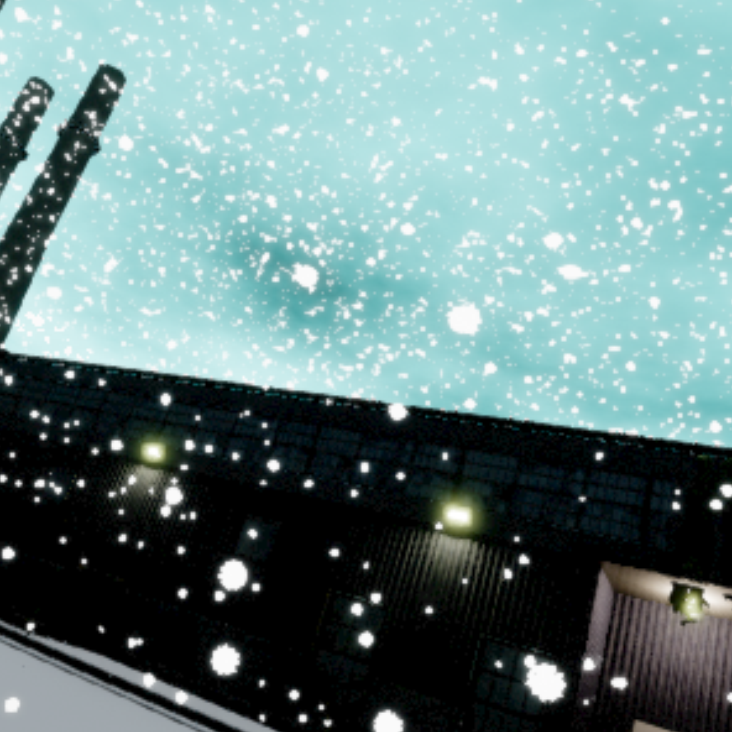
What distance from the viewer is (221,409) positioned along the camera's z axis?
22206mm

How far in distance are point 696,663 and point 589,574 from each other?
9.33 ft

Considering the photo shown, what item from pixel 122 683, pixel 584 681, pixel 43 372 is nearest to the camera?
pixel 122 683

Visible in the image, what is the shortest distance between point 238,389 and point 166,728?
11162 millimetres

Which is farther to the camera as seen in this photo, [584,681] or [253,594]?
[253,594]

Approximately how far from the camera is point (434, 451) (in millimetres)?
19287

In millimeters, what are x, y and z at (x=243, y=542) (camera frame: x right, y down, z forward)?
(-3194, 4519, 19703)

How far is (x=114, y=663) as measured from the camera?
1826cm

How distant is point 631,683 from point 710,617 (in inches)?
82.6

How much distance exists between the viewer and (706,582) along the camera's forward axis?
1549cm

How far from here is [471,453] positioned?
62.2 ft

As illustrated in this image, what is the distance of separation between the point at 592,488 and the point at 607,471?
486mm

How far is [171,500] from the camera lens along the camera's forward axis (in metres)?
4.37

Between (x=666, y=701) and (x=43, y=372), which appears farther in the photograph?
(x=43, y=372)

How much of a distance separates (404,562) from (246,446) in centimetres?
564

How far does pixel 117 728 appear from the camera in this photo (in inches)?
387

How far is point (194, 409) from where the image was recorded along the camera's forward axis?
22569 millimetres

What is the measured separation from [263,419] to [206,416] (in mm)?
1907

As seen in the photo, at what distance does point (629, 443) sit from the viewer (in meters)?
17.6

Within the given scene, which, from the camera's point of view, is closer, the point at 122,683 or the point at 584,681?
the point at 122,683

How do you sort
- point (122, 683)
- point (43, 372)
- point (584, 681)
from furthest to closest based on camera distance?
1. point (43, 372)
2. point (584, 681)
3. point (122, 683)

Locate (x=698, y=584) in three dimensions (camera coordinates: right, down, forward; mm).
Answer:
(5889, 4048, 15699)

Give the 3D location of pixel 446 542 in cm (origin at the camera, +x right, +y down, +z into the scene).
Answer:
(161, 395, 1798)
